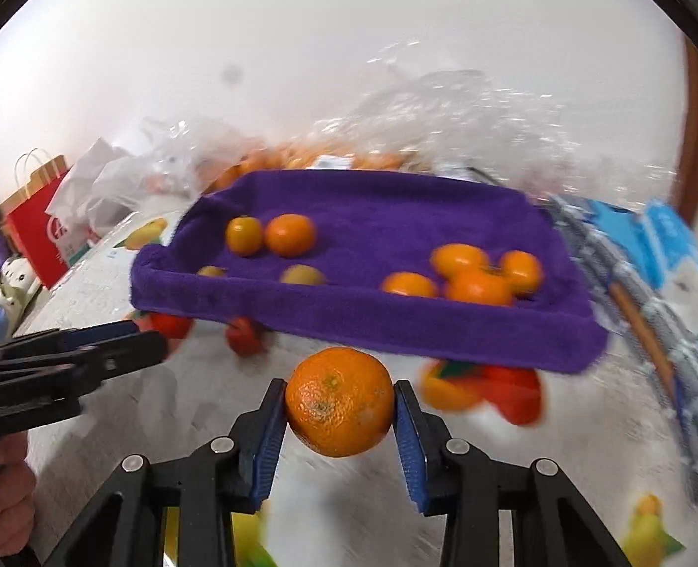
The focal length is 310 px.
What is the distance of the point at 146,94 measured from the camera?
44.1 centimetres

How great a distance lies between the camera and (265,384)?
16.8 cm

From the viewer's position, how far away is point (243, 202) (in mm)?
320

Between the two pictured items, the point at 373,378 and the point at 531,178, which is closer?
the point at 373,378

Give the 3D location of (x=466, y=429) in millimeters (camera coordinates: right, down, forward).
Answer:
(64, 77, 142)

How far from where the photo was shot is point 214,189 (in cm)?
37.1

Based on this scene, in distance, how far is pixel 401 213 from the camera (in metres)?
0.318

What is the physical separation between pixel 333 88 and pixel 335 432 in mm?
477

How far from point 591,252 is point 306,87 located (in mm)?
450

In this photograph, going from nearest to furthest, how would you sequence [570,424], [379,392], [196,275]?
[379,392] → [570,424] → [196,275]

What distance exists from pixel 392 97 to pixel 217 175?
0.897 ft

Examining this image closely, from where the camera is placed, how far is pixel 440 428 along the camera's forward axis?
0.271ft

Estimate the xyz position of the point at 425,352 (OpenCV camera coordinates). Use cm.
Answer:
(4.6, 4.1, 17.7)

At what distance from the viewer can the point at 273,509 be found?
111mm

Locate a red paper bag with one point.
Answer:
(43, 220)

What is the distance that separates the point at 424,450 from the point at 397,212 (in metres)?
0.279

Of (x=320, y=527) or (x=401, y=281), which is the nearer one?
(x=320, y=527)

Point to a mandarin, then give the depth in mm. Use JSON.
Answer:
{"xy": [339, 402], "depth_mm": 94}

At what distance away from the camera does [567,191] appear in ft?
1.024
